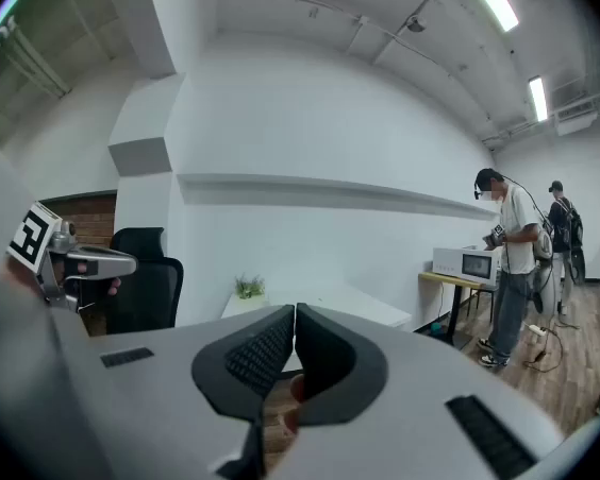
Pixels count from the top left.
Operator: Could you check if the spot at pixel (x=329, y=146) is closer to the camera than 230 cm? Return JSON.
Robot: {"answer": true}
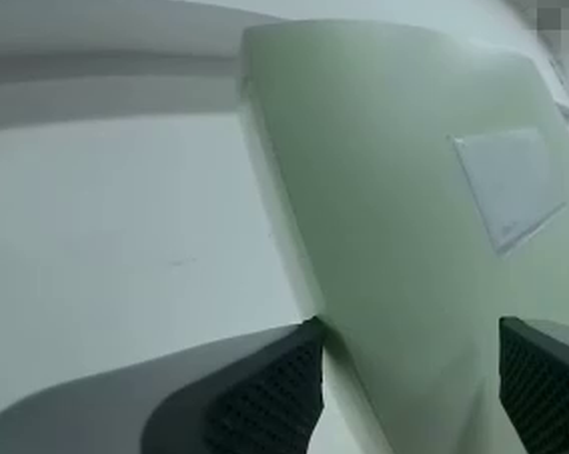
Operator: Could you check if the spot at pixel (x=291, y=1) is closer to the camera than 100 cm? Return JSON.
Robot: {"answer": true}
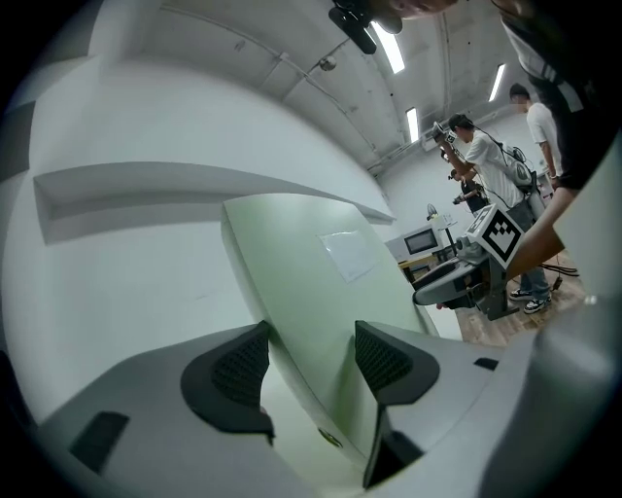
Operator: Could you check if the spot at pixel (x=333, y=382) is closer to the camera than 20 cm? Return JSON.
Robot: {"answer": true}
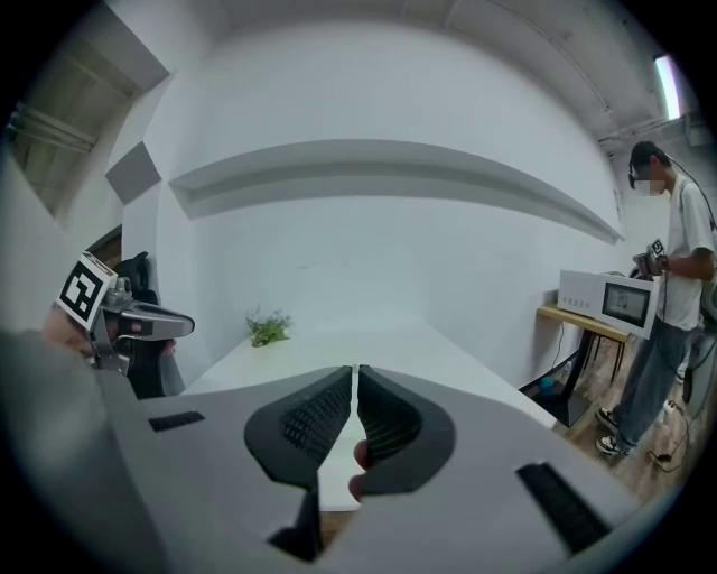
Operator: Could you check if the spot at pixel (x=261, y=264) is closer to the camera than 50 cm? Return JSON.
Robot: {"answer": false}
